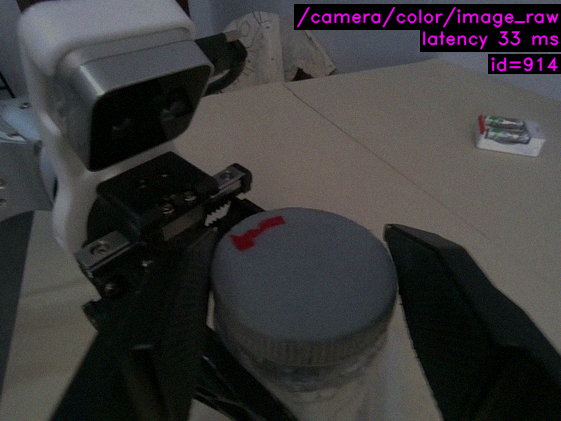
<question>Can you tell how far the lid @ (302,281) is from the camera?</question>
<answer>8.5 cm</answer>
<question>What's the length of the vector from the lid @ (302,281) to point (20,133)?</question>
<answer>15.1 cm</answer>
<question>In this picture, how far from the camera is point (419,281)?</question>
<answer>8.3 cm</answer>
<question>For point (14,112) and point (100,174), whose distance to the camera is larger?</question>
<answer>point (14,112)</answer>
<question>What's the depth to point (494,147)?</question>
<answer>44.3 cm</answer>
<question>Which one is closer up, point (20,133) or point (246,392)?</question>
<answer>point (246,392)</answer>
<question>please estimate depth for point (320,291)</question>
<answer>8.2 cm</answer>
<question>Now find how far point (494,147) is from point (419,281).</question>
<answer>44.5 cm</answer>
